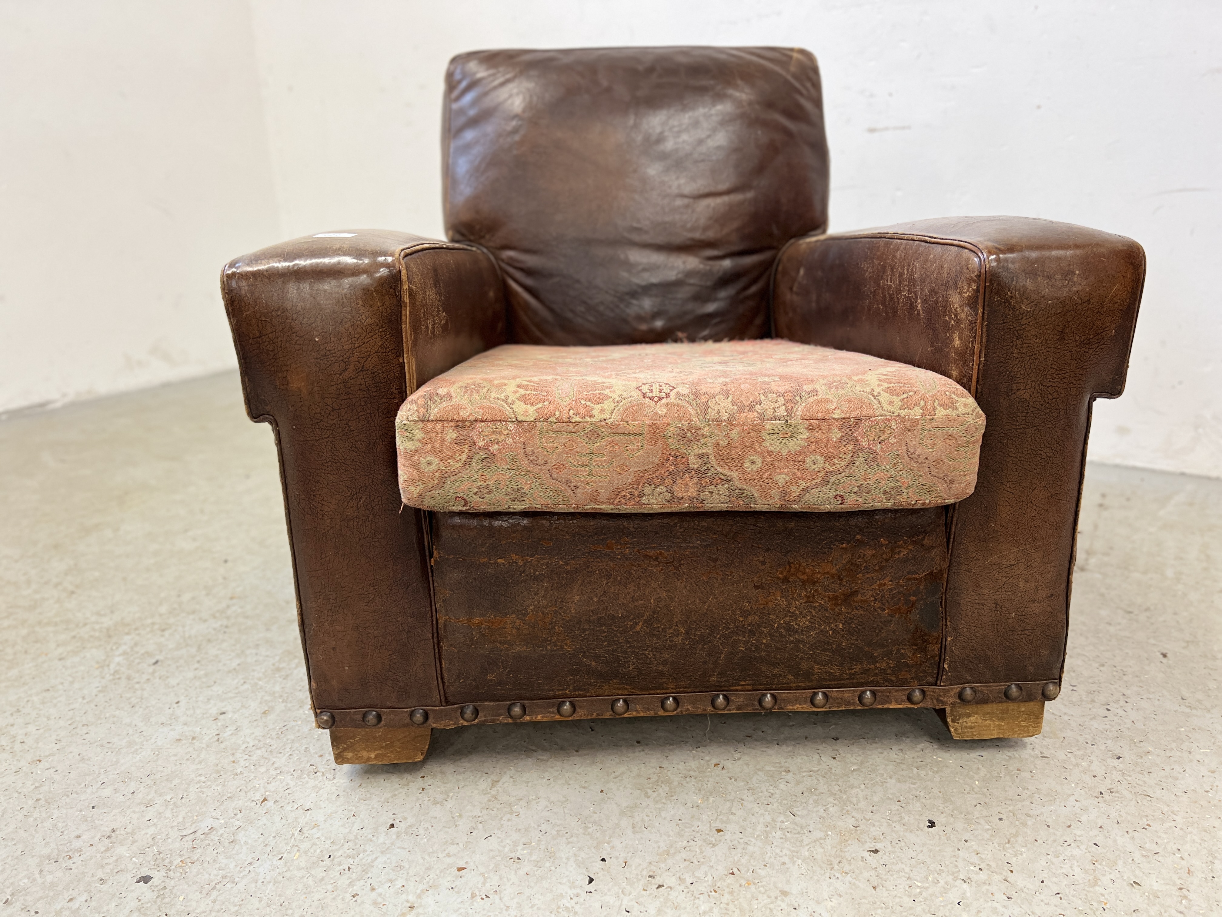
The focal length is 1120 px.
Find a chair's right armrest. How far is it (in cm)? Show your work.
Pixel: (342, 435)
Edge pixels: (353, 234), (361, 707)
Size in pixels = √((361 - 353)² + (707 - 234)²) = 473 px
True size ≈ 45.3 cm
Distance from the camera = focal length · true size / size in pixels = 1120 · 45.3 / 473 = 107.3 cm
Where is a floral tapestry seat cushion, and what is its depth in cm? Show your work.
Pixel: (684, 432)
Edge pixels: (401, 432), (983, 427)
Size in pixels = √((983 - 401)² + (432 - 427)²) = 582 px
True size ≈ 53.0 cm
Distance from the camera = focal length · true size / size in pixels = 1120 · 53.0 / 582 = 102.0 cm
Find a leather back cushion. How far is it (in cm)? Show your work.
Pixel: (634, 183)
Edge pixels: (447, 187), (825, 180)
Size in pixels = √((825 - 447)² + (187 - 180)²) = 378 px
True size ≈ 52.8 cm
Distance from the camera = focal length · true size / size in pixels = 1120 · 52.8 / 378 = 156.4 cm
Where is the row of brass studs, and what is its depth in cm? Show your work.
Pixel: (671, 706)
Edge pixels: (317, 718), (1056, 693)
Size in pixels = √((1056 - 317)² + (718 - 693)²) = 739 px
True size ≈ 74.9 cm
Distance from the camera = focal length · true size / size in pixels = 1120 · 74.9 / 739 = 113.5 cm
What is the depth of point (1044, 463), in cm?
107.6
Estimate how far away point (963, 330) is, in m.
1.060
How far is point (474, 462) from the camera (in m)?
1.014
